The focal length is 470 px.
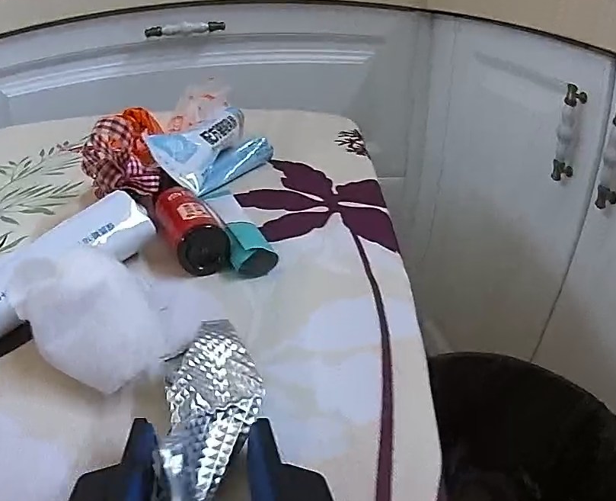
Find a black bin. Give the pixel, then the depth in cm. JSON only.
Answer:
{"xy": [544, 474], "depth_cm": 39.5}

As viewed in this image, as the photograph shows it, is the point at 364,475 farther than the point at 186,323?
No

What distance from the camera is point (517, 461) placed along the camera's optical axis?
1.363 ft

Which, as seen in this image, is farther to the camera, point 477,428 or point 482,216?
point 482,216

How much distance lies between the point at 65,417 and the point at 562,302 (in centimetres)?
58.7

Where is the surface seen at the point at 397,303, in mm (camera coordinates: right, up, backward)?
(37, -20, -187)

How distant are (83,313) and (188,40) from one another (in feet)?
2.069

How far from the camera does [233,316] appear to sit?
0.567ft

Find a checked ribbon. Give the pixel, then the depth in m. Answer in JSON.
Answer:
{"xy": [118, 154], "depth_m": 0.215}

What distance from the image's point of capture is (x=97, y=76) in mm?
634

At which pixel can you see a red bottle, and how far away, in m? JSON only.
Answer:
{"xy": [194, 223], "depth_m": 0.189}

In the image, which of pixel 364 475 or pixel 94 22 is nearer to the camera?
pixel 364 475

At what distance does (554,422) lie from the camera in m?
0.396

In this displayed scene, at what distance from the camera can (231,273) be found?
0.647 ft

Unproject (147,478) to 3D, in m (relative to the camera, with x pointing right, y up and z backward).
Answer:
(-0.034, -0.051, -0.091)

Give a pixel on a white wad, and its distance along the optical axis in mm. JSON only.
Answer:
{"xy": [87, 322], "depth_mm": 127}

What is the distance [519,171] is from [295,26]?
392mm

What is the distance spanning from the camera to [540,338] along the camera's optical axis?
0.592 meters

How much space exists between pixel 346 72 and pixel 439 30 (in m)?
0.184

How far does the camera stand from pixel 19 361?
0.465ft

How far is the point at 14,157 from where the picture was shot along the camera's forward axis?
1.160ft

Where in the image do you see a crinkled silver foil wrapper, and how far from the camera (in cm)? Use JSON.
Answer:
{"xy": [213, 390], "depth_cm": 12.5}
